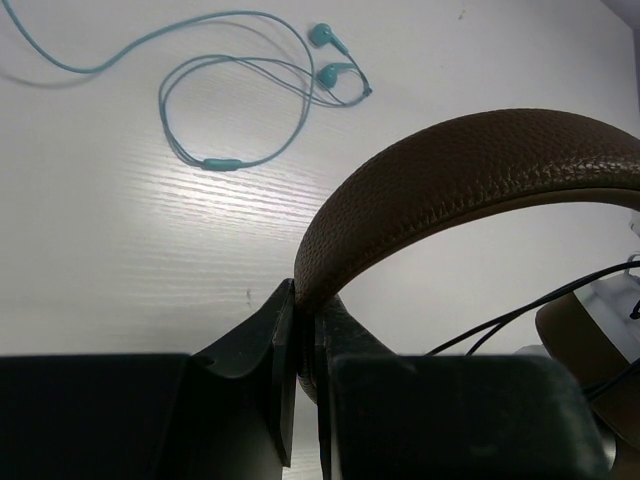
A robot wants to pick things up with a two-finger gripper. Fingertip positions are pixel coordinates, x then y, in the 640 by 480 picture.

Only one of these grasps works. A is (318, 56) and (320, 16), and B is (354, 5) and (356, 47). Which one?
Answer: A

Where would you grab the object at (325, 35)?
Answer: [[319, 57], [320, 14]]

